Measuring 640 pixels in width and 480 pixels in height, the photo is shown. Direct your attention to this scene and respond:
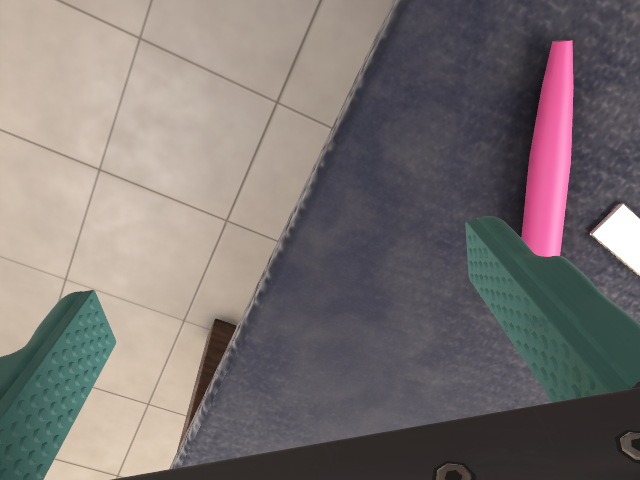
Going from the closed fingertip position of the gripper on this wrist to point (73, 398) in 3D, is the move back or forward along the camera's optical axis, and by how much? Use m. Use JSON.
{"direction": "back", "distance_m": 0.025}

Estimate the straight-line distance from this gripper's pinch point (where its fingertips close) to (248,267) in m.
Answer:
1.091

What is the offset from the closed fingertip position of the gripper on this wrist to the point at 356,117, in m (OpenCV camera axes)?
(0.037, -0.101, 0.205)

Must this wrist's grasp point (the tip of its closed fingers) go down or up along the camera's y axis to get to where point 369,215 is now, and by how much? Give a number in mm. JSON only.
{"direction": "up", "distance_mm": 32}

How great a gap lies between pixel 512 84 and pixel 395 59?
0.282 feet

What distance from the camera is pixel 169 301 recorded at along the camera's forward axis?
1.257m

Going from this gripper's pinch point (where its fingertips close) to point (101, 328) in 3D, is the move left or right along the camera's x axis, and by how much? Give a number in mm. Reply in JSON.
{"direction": "left", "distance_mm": 54}

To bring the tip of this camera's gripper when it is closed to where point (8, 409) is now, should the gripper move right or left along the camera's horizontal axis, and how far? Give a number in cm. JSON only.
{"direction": "left", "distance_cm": 5.4}

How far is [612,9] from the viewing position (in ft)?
1.102

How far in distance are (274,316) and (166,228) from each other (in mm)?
825

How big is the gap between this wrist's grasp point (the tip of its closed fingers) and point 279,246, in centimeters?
25.5

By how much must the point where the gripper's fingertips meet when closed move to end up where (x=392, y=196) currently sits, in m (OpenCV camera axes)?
(0.066, -0.046, 0.231)

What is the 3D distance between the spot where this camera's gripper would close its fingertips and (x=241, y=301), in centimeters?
114.0

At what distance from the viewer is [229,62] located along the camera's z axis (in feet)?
3.386

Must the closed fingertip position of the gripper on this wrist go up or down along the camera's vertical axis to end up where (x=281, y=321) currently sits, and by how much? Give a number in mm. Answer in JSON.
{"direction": "down", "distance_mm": 56}

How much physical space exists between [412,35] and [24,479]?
323 mm

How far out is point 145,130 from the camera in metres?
1.080

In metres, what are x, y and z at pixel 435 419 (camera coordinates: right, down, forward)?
(0.111, 0.172, 0.479)

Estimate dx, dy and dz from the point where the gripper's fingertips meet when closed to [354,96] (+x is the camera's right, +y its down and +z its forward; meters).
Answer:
(0.035, -0.115, 0.204)

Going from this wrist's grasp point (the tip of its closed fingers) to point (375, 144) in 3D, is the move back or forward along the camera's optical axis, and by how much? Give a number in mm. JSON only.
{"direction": "forward", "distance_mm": 214}
